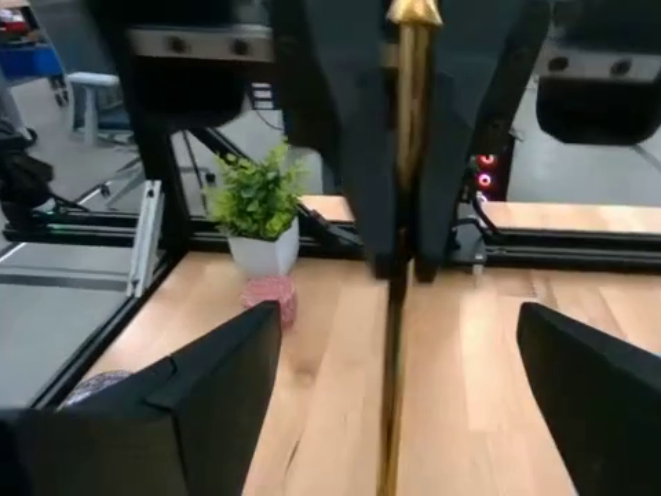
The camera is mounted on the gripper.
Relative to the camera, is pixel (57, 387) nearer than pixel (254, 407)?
nope
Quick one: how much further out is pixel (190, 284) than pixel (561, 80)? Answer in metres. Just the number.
0.440
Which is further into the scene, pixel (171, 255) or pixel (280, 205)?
pixel (171, 255)
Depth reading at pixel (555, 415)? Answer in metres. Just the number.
0.086
